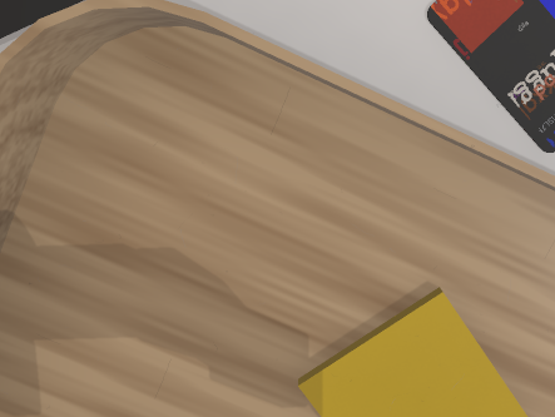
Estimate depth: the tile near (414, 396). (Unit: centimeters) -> 18 centimeters from the camera.
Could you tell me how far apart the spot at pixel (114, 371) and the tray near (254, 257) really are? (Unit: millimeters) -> 54 millimeters or so.
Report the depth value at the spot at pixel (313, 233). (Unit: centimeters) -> Depth: 17 centimeters.
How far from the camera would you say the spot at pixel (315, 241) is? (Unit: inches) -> Roughly 7 inches.
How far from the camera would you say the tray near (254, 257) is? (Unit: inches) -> The tray near (254, 257) sits about 7 inches away.
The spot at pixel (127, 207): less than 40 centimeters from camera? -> Yes.
